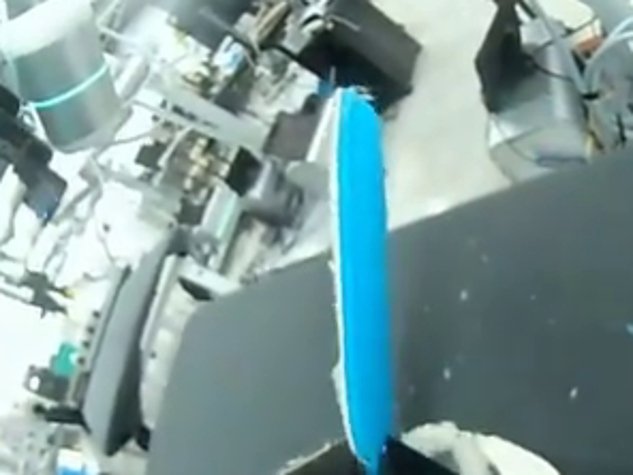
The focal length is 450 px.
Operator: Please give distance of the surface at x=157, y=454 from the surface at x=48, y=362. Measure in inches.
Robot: Just about 178.0 inches.
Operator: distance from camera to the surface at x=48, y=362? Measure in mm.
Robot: I'd estimate 4084 millimetres.
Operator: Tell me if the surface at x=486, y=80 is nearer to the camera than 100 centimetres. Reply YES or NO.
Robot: YES
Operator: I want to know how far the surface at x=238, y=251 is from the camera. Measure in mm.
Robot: The surface at x=238, y=251 sits about 3013 millimetres away.
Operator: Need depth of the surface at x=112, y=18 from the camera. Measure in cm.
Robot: 456.6 centimetres.
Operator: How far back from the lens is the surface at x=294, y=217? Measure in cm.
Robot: Close to 234.7 centimetres.
